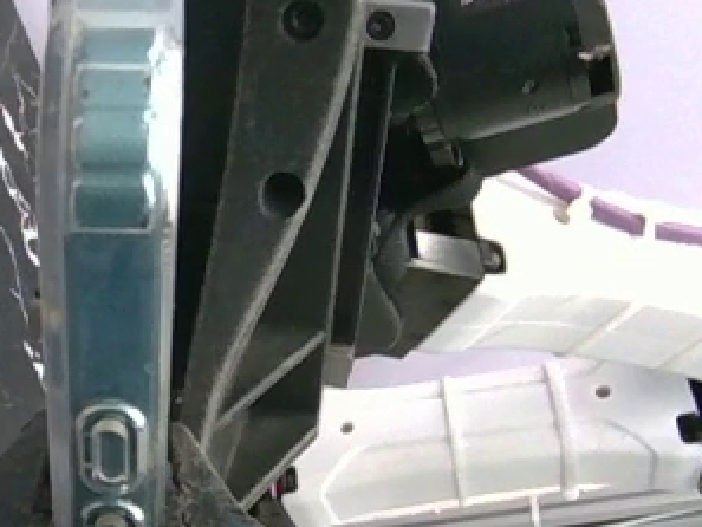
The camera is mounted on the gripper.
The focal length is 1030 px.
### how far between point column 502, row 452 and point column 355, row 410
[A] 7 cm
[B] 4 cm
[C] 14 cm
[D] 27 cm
A

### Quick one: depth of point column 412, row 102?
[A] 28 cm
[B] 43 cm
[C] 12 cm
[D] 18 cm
A

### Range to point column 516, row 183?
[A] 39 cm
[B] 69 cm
A

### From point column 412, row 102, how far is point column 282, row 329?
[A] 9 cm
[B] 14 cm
A

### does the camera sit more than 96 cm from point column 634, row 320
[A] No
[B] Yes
A

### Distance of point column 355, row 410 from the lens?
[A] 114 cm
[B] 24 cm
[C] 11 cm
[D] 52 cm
D

